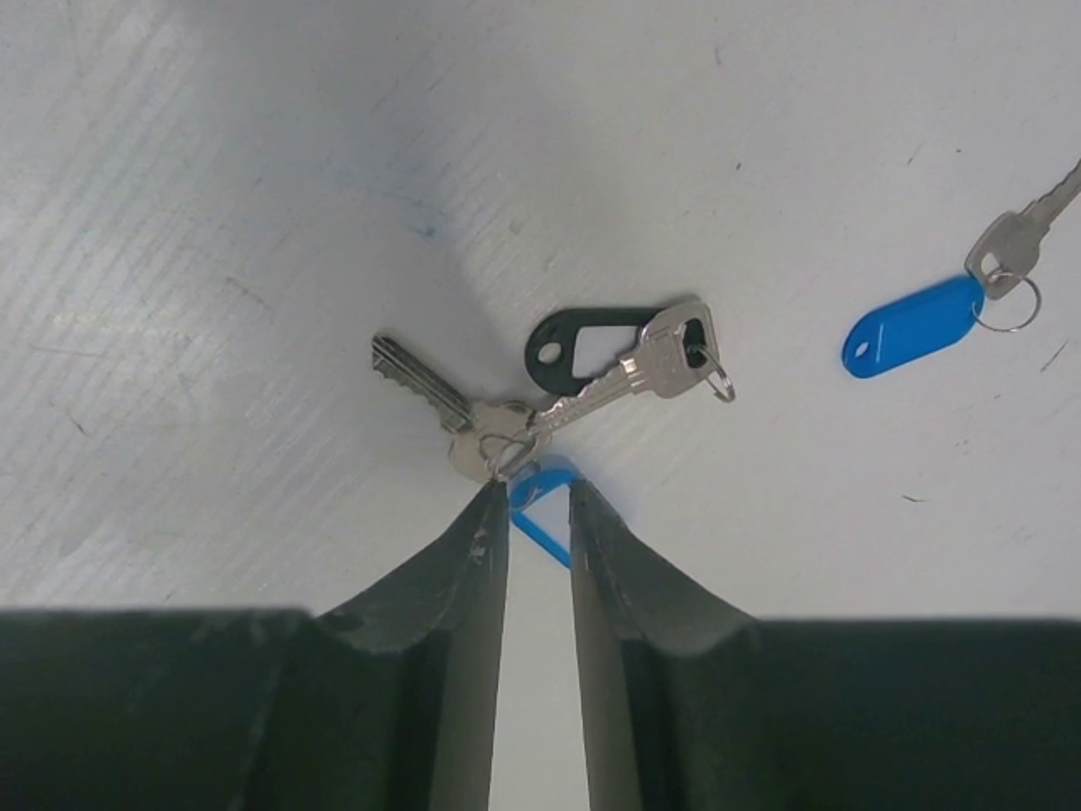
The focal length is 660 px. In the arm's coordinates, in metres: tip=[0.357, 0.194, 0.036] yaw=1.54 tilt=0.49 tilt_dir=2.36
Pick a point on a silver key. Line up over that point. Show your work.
Silver key: at (1004, 254)
Spot straight below the gripper: (509, 446)
Gap right in the picture: about 0.152 m
Gap up in the picture: about 0.035 m
Picture right, in the arm's axes = (cos(yaw), sin(yaw)) = (cos(1.54), sin(1.54)) = (0.031, 1.000)
Picture up, in the arm's axes = (-sin(yaw), cos(yaw)) = (-1.000, 0.031)
Move = gap right * picture right + gap up * picture up = 0.152 * (0.031, 1.000) + 0.035 * (-1.000, 0.031) = (-0.030, 0.153) m
Goal = tip + move = (0.357, 0.194) + (-0.030, 0.153) = (0.327, 0.347) m
Length of the move = sqrt((-0.030)^2 + 0.153^2) = 0.156 m
Lined up to begin with (within 0.02 m)? 0.156 >= 0.02, so no
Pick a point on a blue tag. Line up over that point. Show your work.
Blue tag: at (924, 321)
Spot straight below the gripper: (509, 446)
Gap right in the picture: about 0.128 m
Gap up in the picture: about 0.017 m
Picture right, in the arm's axes = (cos(yaw), sin(yaw)) = (cos(1.54), sin(1.54)) = (0.031, 1.000)
Picture up, in the arm's axes = (-sin(yaw), cos(yaw)) = (-1.000, 0.031)
Move = gap right * picture right + gap up * picture up = 0.128 * (0.031, 1.000) + 0.017 * (-1.000, 0.031) = (-0.013, 0.129) m
Goal = tip + move = (0.357, 0.194) + (-0.013, 0.129) = (0.344, 0.323) m
Length of the move = sqrt((-0.013)^2 + 0.129^2) = 0.130 m
Lined up to begin with (within 0.02 m)? 0.130 >= 0.02, so no
